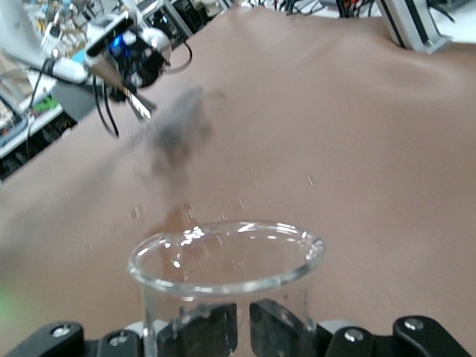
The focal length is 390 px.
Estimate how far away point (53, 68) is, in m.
0.75
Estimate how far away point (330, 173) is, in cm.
41.6
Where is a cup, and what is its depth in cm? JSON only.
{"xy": [230, 330], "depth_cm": 9.5}
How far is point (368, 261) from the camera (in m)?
0.31
